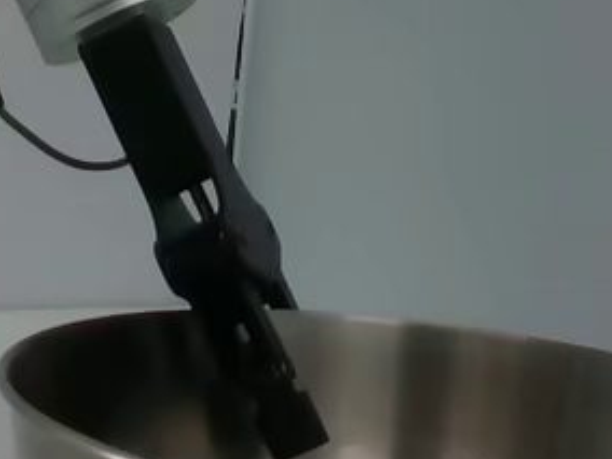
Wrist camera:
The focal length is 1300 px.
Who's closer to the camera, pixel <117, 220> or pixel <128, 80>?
pixel <128, 80>
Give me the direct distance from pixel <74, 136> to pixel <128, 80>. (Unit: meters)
~0.511 metres
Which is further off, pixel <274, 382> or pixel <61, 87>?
pixel <61, 87>
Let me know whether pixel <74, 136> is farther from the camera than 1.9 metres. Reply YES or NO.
NO
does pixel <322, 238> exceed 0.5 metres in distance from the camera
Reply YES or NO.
YES
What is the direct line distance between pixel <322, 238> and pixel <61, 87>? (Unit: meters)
~0.209 metres
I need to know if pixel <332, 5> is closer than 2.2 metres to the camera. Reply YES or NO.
YES
